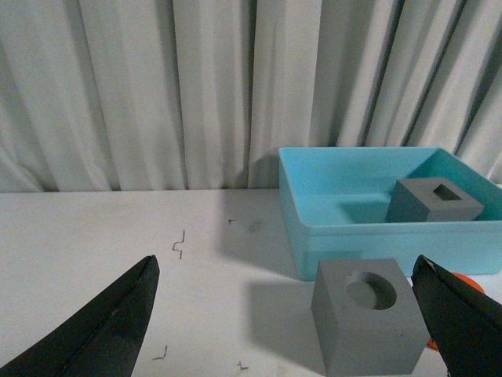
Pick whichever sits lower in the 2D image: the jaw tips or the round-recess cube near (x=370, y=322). The round-recess cube near (x=370, y=322) is lower in the 2D image.
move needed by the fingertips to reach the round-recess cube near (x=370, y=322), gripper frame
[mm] Move 99 millimeters right, 172 millimeters down and 107 millimeters forward.
